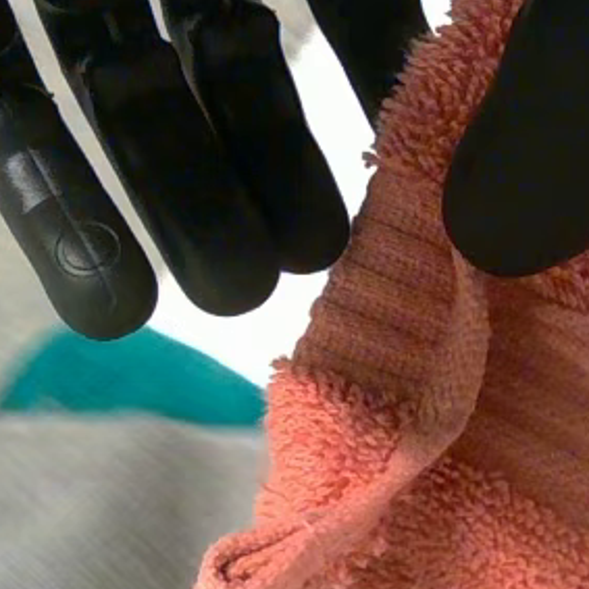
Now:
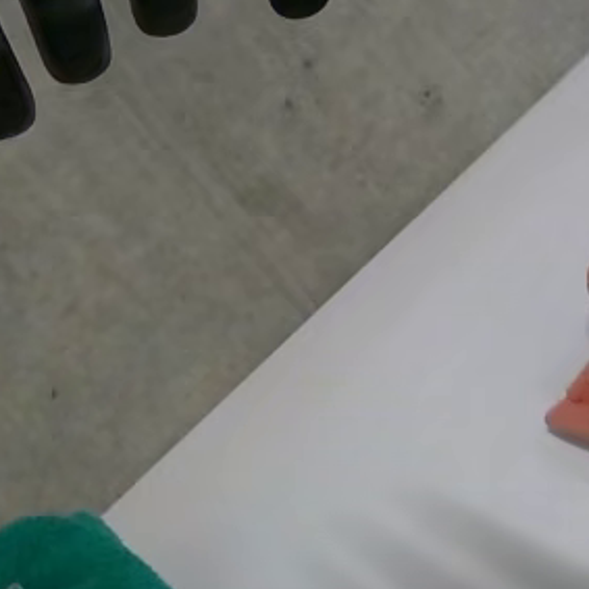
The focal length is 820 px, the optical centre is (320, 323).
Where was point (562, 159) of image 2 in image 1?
out of view
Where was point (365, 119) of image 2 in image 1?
out of view
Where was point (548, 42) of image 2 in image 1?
out of view
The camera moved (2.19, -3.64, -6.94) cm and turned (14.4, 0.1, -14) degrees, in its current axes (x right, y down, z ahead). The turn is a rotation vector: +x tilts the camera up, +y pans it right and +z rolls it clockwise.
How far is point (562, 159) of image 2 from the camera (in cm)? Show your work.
Match in image 1: out of view, so can't triangulate
Depth ~ 60.2 cm
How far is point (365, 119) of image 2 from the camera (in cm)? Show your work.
Match in image 1: out of view, so can't triangulate
Depth ~ 73.2 cm
